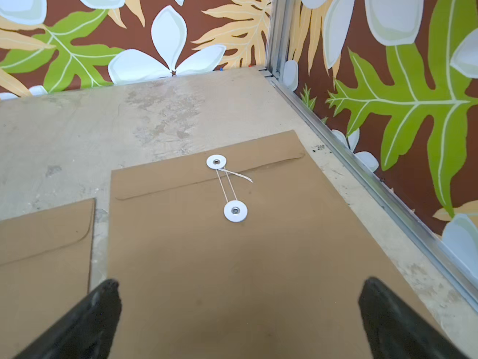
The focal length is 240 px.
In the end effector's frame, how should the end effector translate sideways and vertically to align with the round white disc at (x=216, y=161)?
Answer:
2.9 centimetres left; 5.8 centimetres down.
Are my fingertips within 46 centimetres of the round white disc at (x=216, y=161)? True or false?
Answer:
True.
